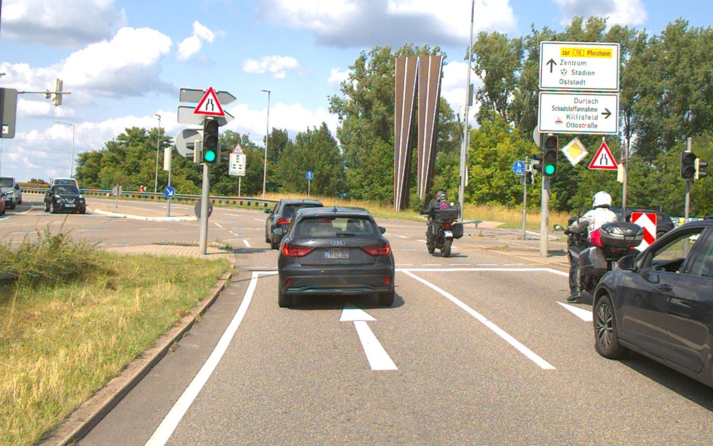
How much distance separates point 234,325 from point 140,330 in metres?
1.66

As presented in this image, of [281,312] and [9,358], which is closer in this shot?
[9,358]

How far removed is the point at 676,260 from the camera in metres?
7.58

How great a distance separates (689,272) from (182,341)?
17.3 feet

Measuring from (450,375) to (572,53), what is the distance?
56.8 feet

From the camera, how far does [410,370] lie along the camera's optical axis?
24.4ft

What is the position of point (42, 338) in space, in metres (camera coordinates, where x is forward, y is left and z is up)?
(7.59, 2.95, -1.04)

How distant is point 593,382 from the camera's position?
6.96 metres

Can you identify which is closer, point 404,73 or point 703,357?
point 703,357

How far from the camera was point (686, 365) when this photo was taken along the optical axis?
6.47 metres

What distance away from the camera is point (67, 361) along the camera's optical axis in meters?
6.90

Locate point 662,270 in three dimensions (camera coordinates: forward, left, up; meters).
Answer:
(7.25, -2.77, -0.41)

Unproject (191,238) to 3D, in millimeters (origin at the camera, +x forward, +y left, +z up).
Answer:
(28067, 5760, -503)

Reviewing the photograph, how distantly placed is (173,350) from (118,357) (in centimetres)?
113

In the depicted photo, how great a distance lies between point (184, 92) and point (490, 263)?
9046 millimetres

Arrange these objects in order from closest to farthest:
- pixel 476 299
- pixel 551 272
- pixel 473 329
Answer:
pixel 473 329 → pixel 476 299 → pixel 551 272

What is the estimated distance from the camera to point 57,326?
326 inches

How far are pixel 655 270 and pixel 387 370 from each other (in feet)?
8.56

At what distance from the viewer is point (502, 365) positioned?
25.2ft

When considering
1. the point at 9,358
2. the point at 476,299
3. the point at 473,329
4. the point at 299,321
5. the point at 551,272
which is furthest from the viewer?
the point at 551,272

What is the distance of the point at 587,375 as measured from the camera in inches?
283

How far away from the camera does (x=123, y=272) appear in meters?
13.8

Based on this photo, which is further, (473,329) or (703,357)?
(473,329)
